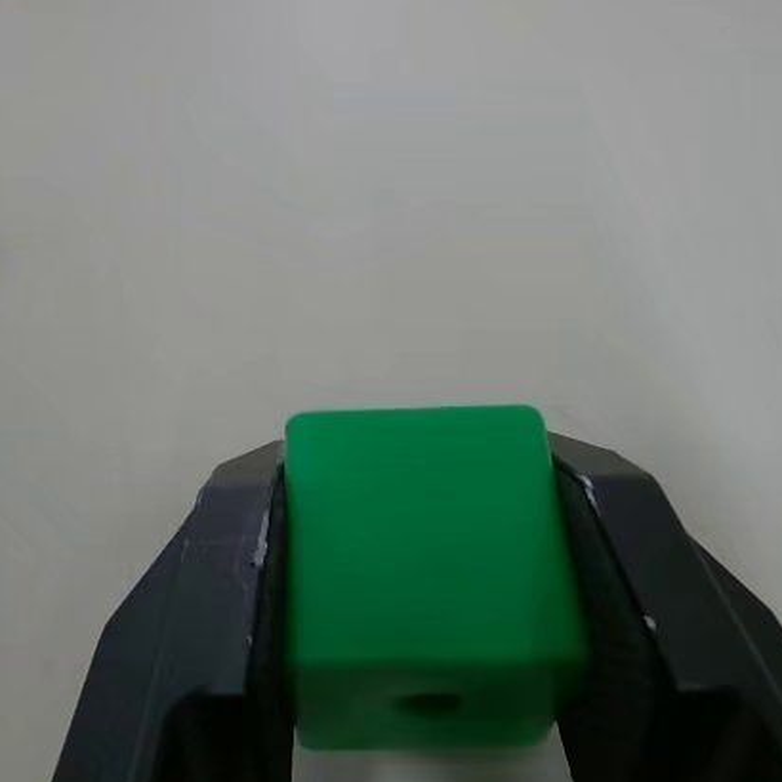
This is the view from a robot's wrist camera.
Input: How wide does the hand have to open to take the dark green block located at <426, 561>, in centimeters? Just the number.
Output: 2.7
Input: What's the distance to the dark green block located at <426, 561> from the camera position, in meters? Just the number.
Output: 0.072
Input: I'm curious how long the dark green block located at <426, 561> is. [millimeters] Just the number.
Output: 38
